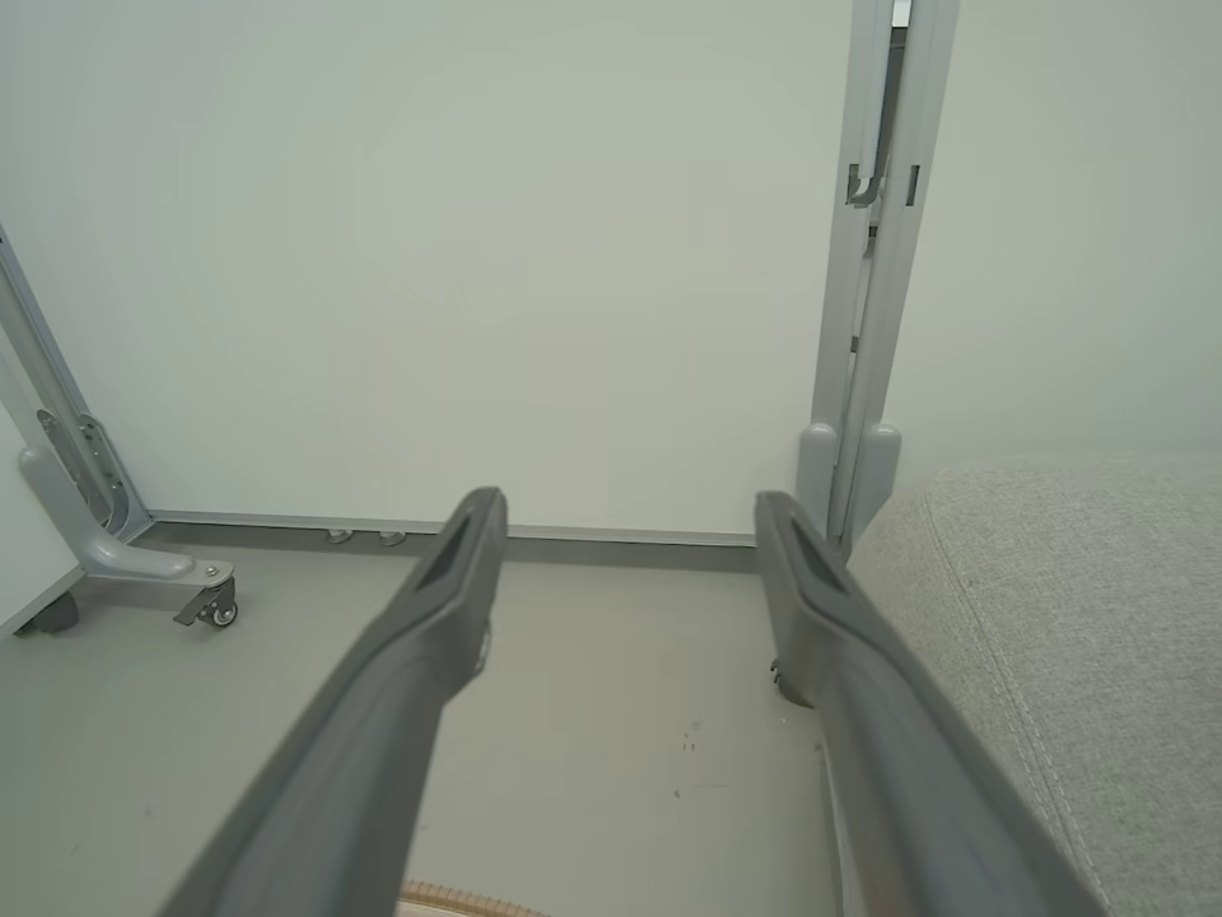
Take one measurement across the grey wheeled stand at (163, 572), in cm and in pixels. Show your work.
Actual span ≈ 28.6 cm
Endpoints: (33, 491), (236, 618)
Span in the image = √((236 - 33)² + (618 - 491)²) = 239 px
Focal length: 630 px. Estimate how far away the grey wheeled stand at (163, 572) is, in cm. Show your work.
Distance = focal length × actual span / span in the image = 630 × 28.6 / 239 = 75.4 cm
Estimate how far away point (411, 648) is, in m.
0.079
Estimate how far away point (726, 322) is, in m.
0.654
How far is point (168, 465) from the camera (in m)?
0.869
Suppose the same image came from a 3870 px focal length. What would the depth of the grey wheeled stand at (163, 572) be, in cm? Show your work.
Distance = focal length × actual span / span in the image = 3870 × 28.6 / 239 = 463.1 cm
